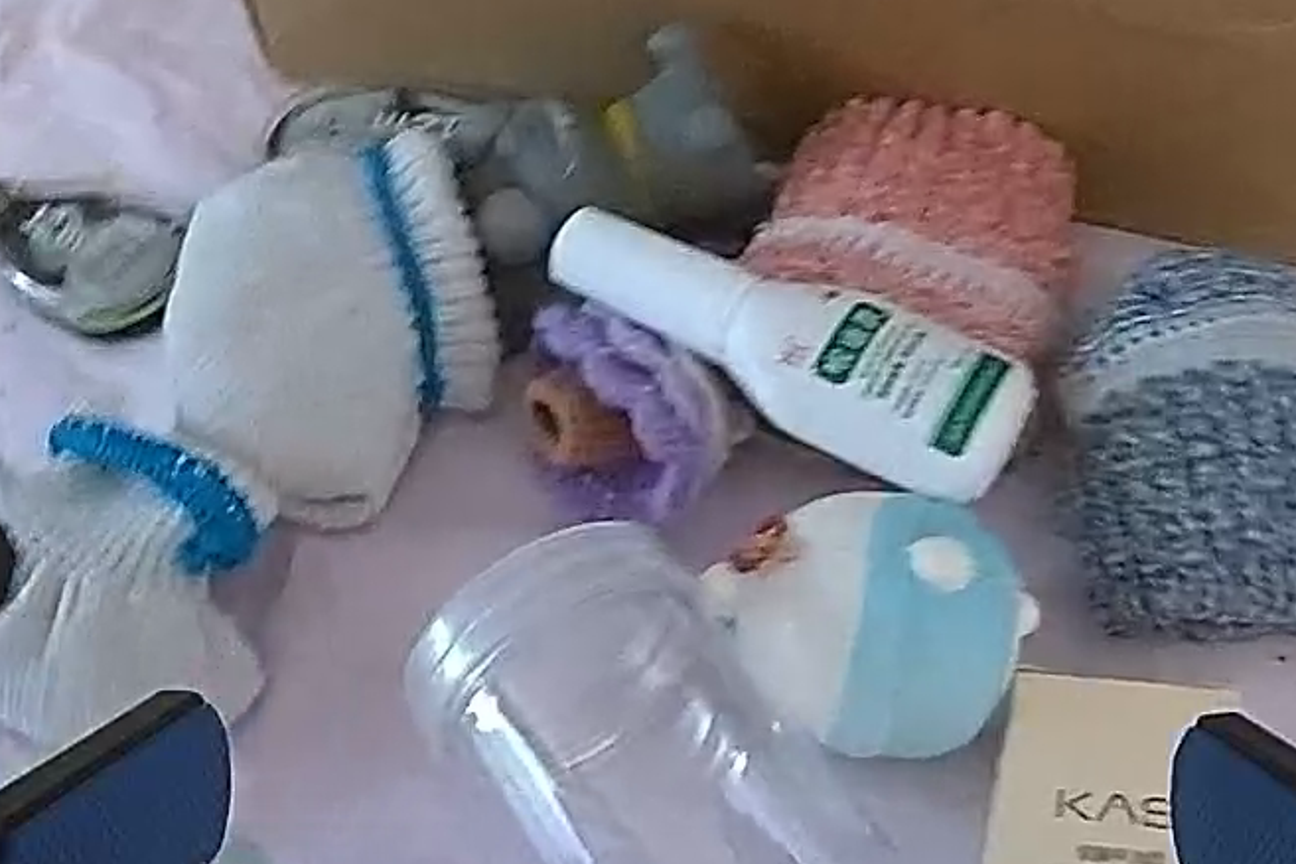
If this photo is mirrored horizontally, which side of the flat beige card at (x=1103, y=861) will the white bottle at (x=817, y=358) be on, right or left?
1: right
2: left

1

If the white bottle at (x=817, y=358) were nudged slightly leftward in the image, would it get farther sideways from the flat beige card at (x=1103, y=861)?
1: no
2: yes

2

